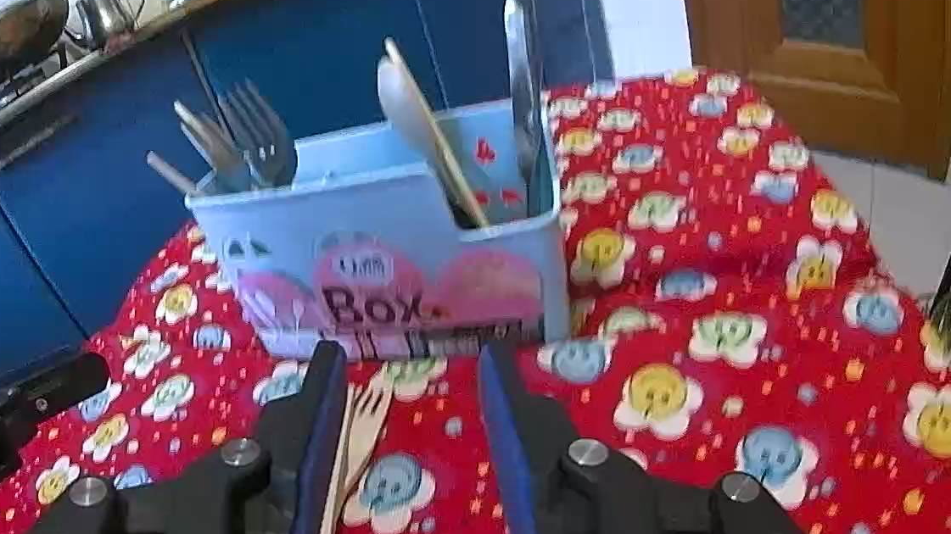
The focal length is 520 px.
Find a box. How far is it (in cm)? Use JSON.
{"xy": [358, 256], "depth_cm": 24.4}
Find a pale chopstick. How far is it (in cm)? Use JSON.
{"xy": [184, 187], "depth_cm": 27.0}
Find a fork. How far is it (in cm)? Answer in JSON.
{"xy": [264, 141], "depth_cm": 22.8}
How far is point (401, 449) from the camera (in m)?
0.220
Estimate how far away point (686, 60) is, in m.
1.373
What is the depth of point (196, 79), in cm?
74.6
